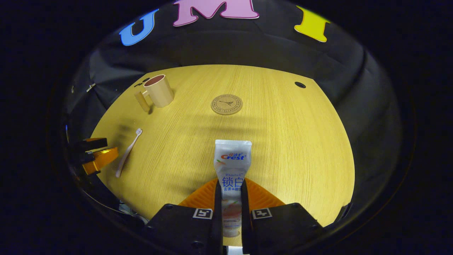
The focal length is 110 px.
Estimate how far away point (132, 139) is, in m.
0.260
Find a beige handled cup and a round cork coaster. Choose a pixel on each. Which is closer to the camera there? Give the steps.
Beige handled cup: at (159, 91), depth ≈ 28.3 cm
Round cork coaster: at (227, 104), depth ≈ 32.5 cm
Comparison: 28.3 < 32.5
Answer: beige handled cup
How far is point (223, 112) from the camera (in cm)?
30.6
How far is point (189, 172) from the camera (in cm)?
21.1
